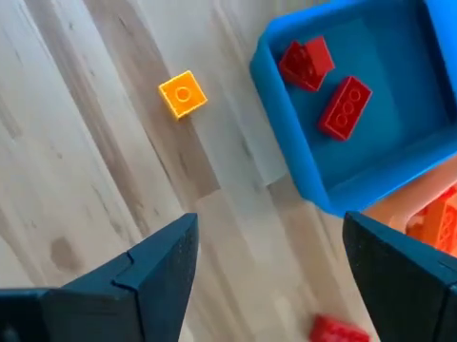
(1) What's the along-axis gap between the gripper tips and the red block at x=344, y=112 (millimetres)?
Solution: About 242 millimetres
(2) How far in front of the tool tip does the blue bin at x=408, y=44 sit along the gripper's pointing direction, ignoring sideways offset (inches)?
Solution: About 12.9 inches
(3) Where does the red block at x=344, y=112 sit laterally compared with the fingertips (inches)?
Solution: 3.9 inches to the right
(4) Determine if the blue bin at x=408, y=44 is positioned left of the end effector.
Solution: No
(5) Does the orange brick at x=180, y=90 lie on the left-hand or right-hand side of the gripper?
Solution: Left
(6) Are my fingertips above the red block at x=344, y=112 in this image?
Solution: No
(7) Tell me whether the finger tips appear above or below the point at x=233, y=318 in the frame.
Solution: Above
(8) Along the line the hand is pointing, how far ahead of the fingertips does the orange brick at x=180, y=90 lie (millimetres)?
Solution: About 195 millimetres
